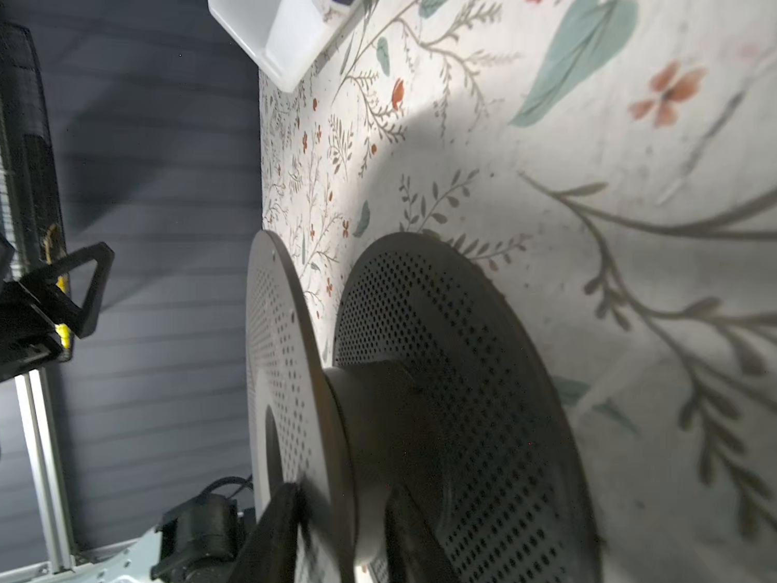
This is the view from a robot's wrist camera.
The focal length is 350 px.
The grey perforated spool seen at [456, 405] lies ahead of the gripper tips, along the gripper axis, by 0.033 meters.
For alignment with the grey perforated spool seen at [456, 405], the direction of travel is right.
